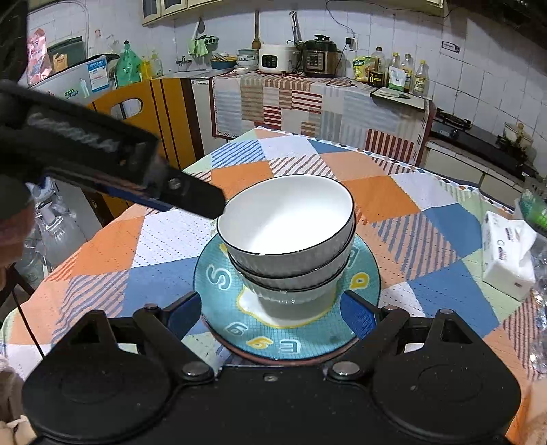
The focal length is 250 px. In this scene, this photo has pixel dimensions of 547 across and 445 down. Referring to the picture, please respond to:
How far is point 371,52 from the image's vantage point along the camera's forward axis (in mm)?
1198

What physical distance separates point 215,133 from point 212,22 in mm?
1072

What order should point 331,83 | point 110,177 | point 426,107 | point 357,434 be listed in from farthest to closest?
point 331,83 > point 426,107 > point 110,177 > point 357,434

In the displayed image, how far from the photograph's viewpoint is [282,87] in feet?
4.172

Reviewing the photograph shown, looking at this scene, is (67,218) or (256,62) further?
(256,62)

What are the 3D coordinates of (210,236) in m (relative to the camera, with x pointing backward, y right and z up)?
(-0.379, -0.090, 0.002)

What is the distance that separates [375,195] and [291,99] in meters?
1.108

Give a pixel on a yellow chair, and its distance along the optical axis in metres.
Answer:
(150,113), 0.593 metres

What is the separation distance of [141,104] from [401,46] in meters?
1.493

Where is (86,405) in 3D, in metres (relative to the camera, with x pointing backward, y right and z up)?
(-0.035, -0.039, -0.036)

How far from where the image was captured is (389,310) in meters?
0.093

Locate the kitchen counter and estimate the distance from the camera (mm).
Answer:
(308, 99), 1246 mm

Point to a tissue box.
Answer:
[506, 253]

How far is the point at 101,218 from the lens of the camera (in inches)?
21.78

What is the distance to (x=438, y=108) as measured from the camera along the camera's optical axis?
114.6cm

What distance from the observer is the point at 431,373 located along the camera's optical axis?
4.8 cm

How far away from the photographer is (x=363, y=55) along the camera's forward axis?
1.237 m

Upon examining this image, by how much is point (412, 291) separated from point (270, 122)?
4.648 ft

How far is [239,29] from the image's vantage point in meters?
1.496

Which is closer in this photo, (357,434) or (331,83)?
(357,434)
